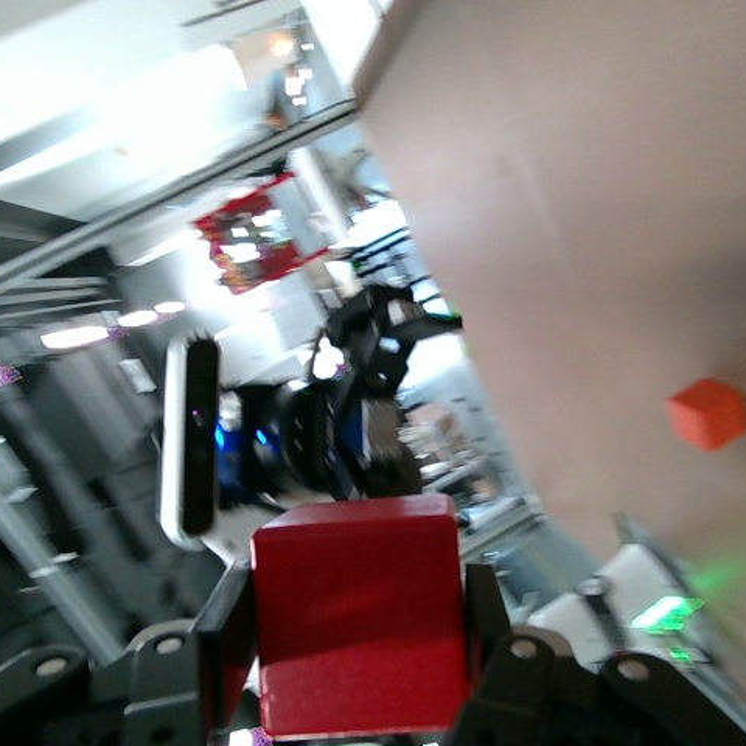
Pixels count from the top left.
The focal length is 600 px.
### In the real world, how wide is the red block at (709,415)? (Unit: centimeters)
7.3

### Looking at this photo, what's the depth of the red block at (709,415)? (Unit: centimeters)
57.7

